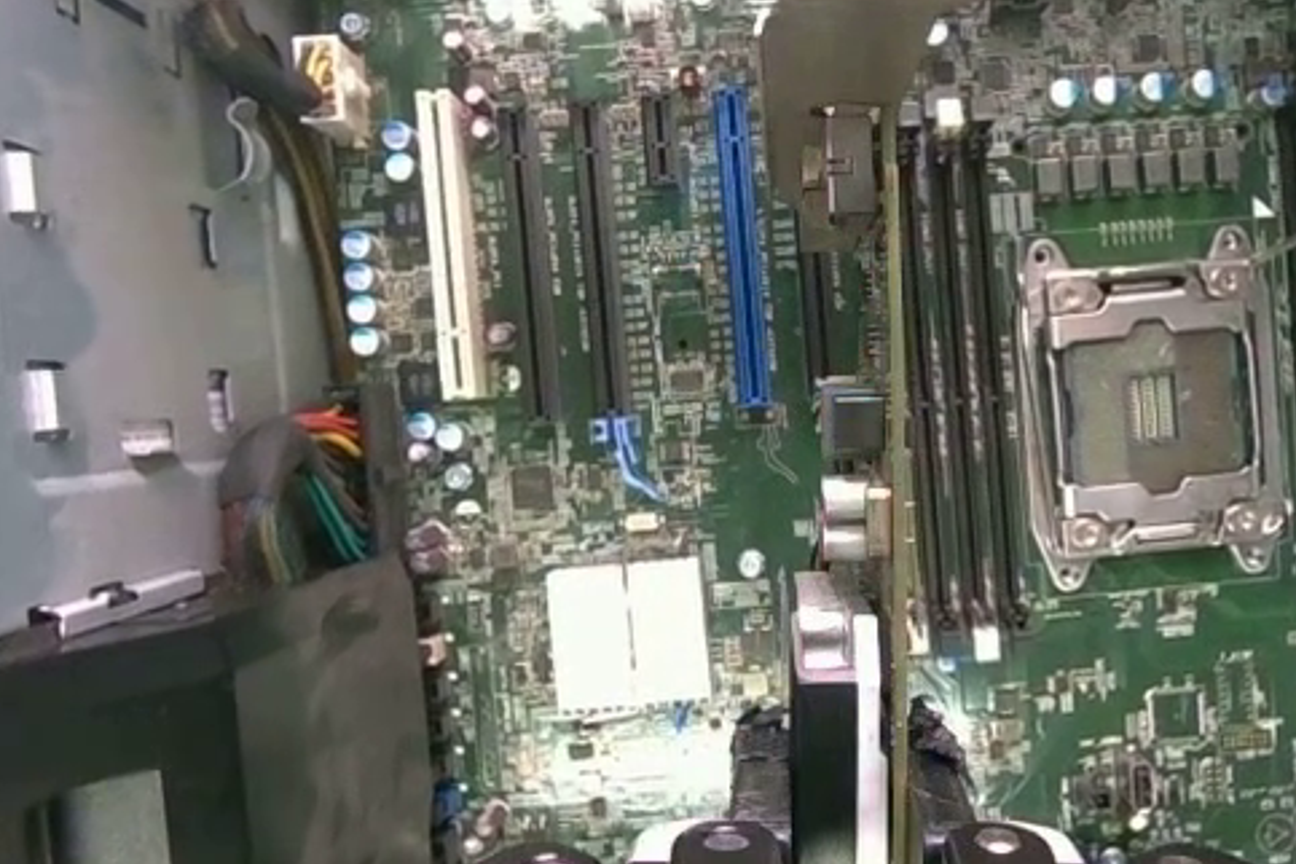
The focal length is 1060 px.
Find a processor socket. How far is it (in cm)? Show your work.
Pixel: (1149, 363)
Edges: (1137, 266), (1162, 552)
Apparent span = √((1162 - 1137)² + (552 - 266)²) = 287 px
Physical span ≈ 8.4 cm
Depth = focal length × physical span / apparent span = 1060 × 8.4 / 287 = 31.0 cm
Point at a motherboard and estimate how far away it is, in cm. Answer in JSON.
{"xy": [1179, 436], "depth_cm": 30.9}
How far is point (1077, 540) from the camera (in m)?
0.307
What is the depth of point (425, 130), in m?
0.292
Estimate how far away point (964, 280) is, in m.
0.306
